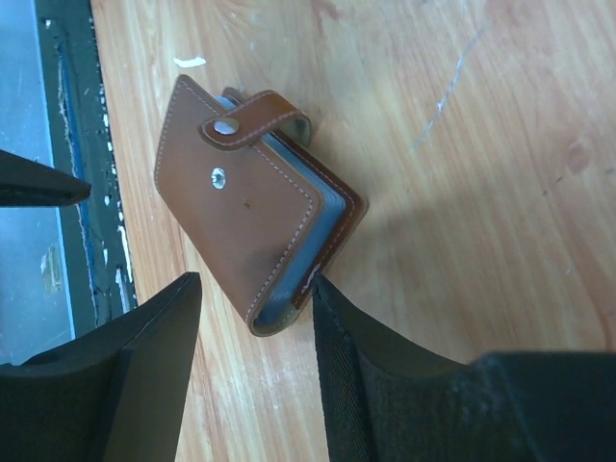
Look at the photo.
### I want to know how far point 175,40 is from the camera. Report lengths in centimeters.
about 24.7 centimeters

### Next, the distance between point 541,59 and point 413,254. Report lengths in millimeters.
about 69 millimeters

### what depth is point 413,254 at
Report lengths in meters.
about 0.148 meters

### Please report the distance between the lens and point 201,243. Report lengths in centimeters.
about 19.1 centimeters

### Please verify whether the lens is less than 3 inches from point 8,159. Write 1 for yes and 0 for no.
0

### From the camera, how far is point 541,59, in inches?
about 4.8 inches

